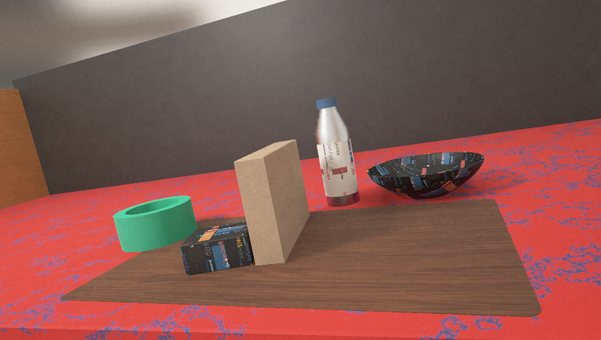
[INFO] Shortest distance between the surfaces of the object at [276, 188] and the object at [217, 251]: 0.005 m
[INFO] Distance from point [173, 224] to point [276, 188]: 0.203 m
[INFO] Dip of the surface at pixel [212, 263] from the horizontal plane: 90°
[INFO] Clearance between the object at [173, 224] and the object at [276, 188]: 0.140 m
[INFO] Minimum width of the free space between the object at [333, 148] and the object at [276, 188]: 0.043 m
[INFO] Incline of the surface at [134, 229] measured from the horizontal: 90°
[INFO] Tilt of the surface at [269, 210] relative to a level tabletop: 89°
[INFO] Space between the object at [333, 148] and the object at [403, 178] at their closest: 0.017 m
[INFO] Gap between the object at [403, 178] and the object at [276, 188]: 0.089 m
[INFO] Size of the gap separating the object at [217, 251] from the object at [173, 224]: 0.091 m
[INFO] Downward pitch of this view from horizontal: 9°
